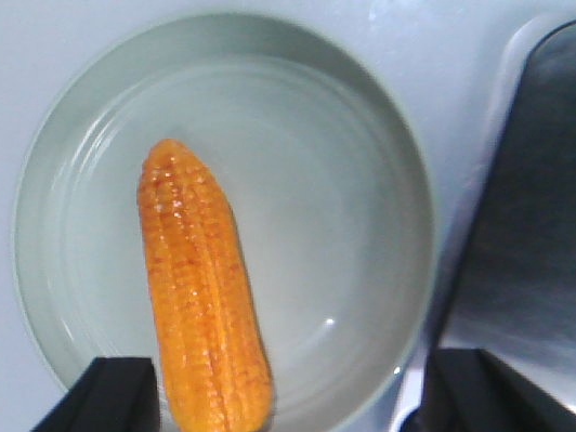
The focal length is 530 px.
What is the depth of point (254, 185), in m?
0.250
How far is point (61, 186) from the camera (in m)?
0.263
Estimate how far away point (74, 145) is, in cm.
26.0
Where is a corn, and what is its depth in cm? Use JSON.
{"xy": [217, 378], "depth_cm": 21.5}
